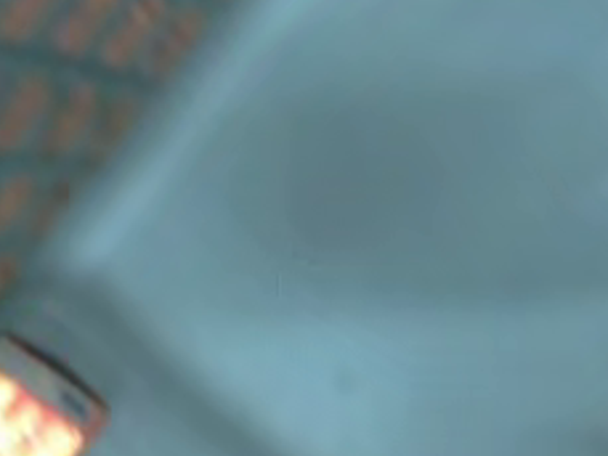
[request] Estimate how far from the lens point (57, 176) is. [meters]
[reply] 0.302 m or so.
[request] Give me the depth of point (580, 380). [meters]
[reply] Point (580, 380) sits about 0.282 m away.
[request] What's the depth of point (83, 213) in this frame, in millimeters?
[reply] About 327 mm from the camera.
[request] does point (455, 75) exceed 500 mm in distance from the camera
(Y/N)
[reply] N
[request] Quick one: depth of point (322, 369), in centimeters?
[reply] Point (322, 369) sits about 31.3 cm away.
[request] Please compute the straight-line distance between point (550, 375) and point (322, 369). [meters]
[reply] Estimated: 0.082 m.
